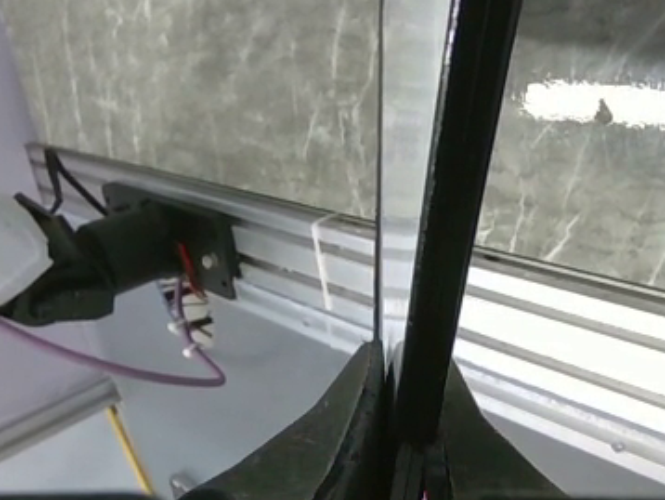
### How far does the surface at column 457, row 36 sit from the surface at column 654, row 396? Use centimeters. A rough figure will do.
roughly 29 cm

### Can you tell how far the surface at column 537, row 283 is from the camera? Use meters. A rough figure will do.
roughly 0.35 m

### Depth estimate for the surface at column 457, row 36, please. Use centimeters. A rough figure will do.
roughly 7 cm

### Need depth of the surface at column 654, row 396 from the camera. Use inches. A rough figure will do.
roughly 12 in

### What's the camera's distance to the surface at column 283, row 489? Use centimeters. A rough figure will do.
roughly 8 cm

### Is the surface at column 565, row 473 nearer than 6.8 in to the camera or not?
nope

